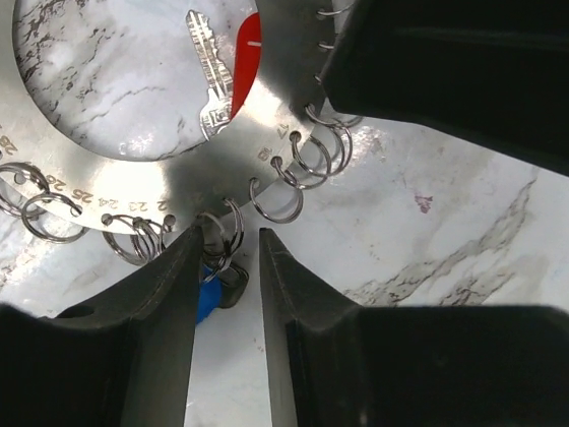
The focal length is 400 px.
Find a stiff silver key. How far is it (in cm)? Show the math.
Pixel: (215, 114)
Edge pixels: (204, 15), (221, 129)
Size in pixels = √((221 - 204)² + (129 - 15)²) = 115 px
True size ≈ 4.2 cm
Depth = focal length · true size / size in pixels = 400 · 4.2 / 115 = 14.6 cm
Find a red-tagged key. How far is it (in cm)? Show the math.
Pixel: (249, 38)
Edge pixels: (244, 102), (251, 16)
Size in pixels = √((251 - 244)² + (102 - 16)²) = 86 px
True size ≈ 3.1 cm
Depth = focal length · true size / size in pixels = 400 · 3.1 / 86 = 14.4 cm
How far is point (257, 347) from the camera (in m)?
0.168
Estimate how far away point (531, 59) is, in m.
0.063
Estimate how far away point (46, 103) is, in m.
0.146
